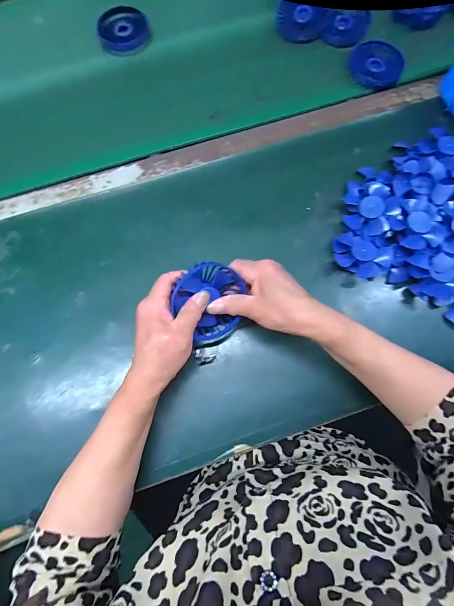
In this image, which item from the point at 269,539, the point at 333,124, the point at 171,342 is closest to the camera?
the point at 269,539

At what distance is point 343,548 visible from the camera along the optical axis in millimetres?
214

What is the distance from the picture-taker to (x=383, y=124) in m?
0.469

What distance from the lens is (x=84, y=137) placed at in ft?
1.711

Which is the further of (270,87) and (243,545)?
(270,87)

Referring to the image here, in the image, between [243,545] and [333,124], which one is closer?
[243,545]

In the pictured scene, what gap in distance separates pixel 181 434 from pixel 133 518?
0.861 feet

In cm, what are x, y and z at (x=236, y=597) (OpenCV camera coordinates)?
(0.7, 20.4, 21.1)

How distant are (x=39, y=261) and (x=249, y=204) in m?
0.308

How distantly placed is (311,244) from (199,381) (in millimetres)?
246

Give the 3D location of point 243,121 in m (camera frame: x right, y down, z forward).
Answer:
(0.026, -0.295, 0.494)

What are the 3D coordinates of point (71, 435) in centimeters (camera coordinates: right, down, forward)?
(-20.3, 17.3, 39.5)

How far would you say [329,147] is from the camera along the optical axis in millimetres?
460

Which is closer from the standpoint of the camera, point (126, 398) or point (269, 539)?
point (269, 539)

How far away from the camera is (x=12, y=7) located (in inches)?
19.93

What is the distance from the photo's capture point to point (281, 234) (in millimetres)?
440

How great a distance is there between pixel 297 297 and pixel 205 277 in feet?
0.356

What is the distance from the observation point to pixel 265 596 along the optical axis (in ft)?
0.691

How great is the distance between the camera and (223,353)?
1.319 feet

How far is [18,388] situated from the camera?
0.390 m

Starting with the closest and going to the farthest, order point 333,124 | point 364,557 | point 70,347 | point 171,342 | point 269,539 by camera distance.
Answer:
point 364,557
point 269,539
point 171,342
point 70,347
point 333,124

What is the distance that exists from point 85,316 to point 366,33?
0.636 m

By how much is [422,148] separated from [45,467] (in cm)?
66.4
